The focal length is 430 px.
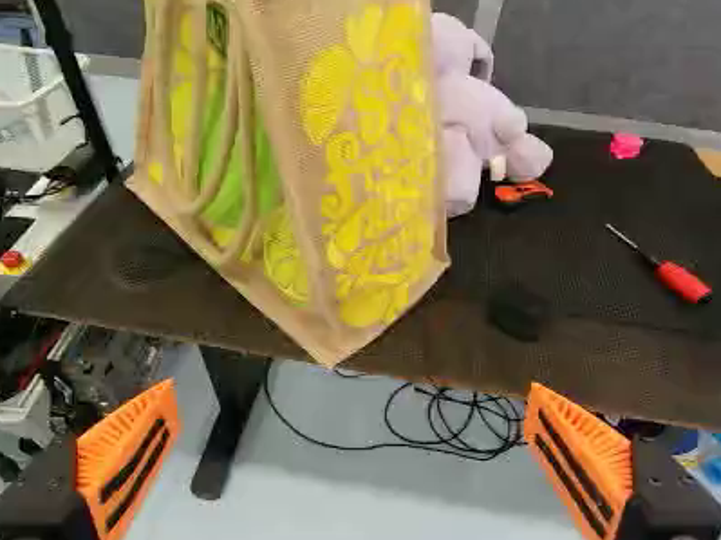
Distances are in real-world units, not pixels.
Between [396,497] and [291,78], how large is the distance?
2.949 ft

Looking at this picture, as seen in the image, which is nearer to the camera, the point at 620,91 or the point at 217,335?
the point at 217,335

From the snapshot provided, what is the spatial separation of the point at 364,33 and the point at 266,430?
0.929 meters

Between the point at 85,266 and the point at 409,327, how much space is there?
0.397 metres

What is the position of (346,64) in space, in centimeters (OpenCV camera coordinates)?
(-1.1, -13.7, 30.4)

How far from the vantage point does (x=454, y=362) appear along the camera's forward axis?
0.455 metres

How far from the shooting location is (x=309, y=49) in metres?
0.278

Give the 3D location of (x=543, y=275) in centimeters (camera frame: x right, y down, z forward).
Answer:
(23.2, 0.9, 56.0)

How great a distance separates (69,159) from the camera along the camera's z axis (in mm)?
825

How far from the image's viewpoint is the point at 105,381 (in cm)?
80.4

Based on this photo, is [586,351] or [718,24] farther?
[718,24]

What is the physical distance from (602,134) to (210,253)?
79.7 cm

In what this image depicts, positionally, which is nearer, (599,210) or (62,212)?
(599,210)

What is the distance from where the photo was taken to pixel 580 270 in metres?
0.573

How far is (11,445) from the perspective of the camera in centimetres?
65.2

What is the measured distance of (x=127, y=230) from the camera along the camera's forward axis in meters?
0.575

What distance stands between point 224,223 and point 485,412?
857 mm

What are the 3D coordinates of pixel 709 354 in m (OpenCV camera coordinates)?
(0.391, 0.096, 0.484)

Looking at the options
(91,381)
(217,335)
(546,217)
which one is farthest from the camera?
(91,381)

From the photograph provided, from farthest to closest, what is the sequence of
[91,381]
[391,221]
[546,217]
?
[91,381]
[546,217]
[391,221]

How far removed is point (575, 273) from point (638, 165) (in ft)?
1.208

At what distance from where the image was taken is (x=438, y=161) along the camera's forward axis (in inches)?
17.84

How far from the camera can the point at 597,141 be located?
854mm
